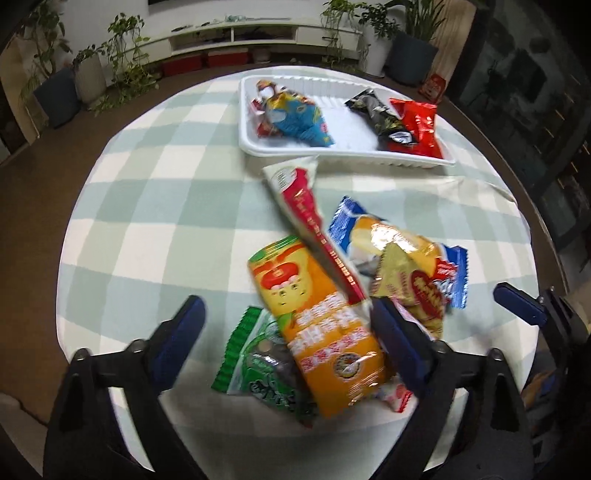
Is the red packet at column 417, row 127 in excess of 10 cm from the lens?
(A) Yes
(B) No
A
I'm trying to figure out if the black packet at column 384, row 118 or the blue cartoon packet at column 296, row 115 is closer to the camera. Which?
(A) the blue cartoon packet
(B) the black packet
A
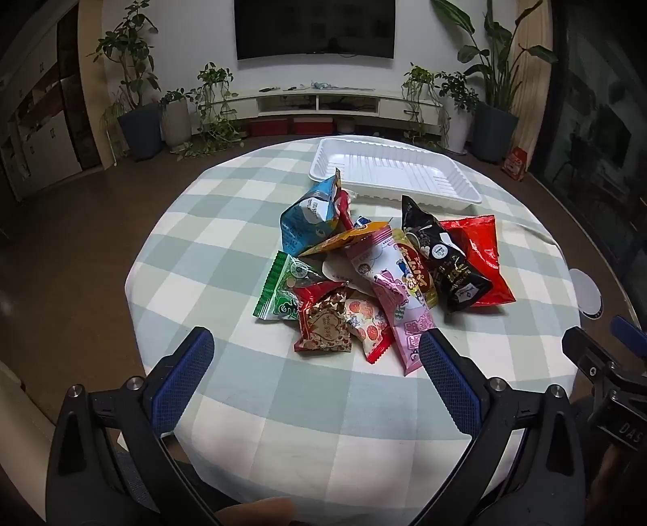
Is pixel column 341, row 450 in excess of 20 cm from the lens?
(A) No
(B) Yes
A
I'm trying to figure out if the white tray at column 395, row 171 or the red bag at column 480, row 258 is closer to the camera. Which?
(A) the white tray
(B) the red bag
B
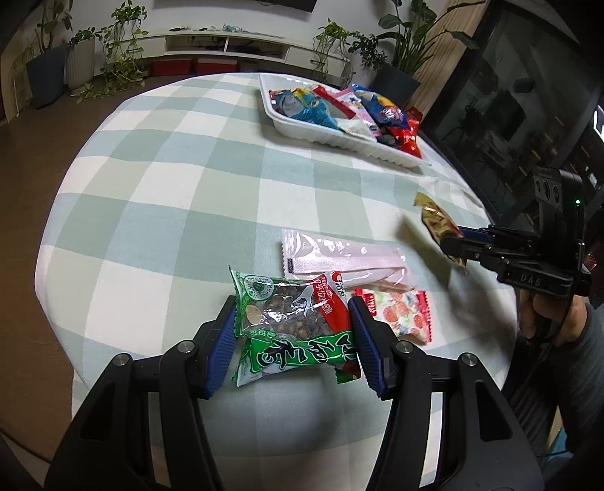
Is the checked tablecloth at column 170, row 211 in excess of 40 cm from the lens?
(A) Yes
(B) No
B
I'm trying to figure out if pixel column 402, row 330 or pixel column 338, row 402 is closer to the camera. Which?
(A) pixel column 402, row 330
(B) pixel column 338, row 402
B
